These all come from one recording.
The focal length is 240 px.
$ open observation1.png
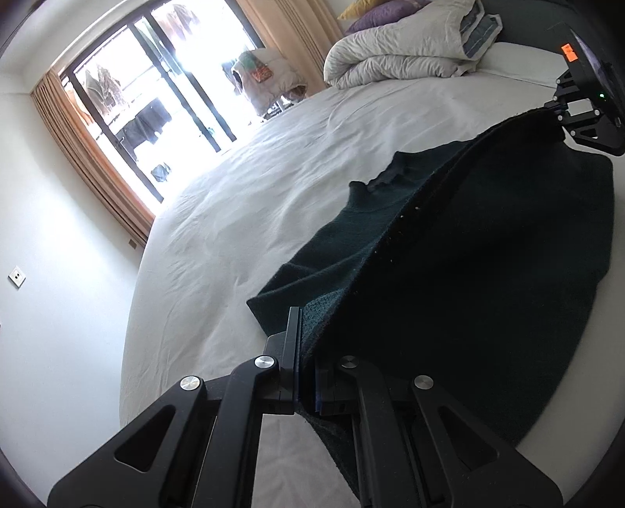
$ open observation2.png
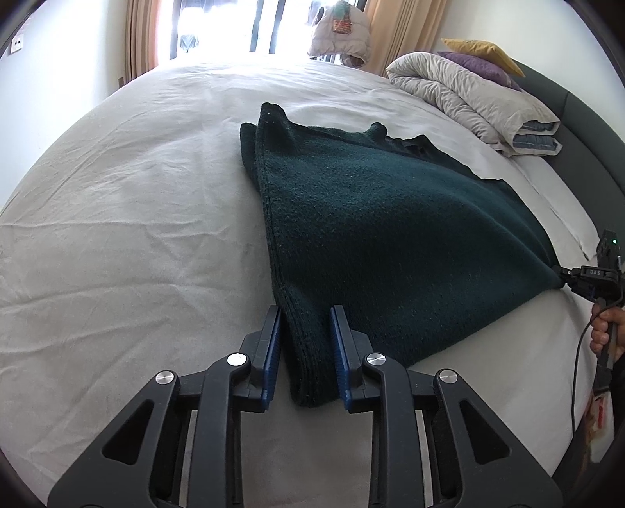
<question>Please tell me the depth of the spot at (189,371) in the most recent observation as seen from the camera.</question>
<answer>9.3 cm</answer>
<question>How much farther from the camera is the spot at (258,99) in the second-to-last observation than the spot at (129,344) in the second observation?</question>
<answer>158.0 cm</answer>
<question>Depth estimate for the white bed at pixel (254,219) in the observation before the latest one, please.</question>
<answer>43.7 cm</answer>
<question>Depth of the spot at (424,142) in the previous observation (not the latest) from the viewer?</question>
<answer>37.9 cm</answer>
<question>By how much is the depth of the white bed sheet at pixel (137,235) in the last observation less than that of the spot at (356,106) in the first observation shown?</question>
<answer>58.2 cm</answer>
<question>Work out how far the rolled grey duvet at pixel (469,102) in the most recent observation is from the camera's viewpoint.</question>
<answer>76.6 cm</answer>
